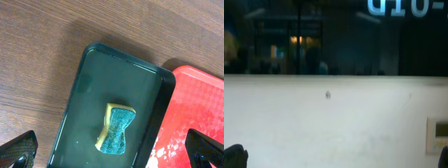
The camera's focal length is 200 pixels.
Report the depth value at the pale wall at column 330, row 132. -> 68.7 cm
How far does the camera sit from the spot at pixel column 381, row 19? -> 66.0 cm
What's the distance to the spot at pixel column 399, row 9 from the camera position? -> 65.8 cm
